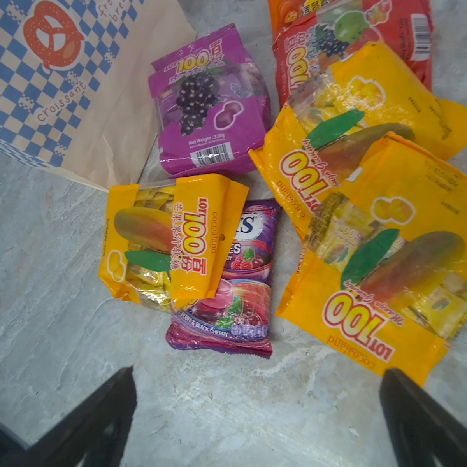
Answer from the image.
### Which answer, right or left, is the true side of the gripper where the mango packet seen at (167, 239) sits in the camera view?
left

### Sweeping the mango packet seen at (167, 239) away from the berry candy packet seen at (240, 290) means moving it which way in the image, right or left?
left

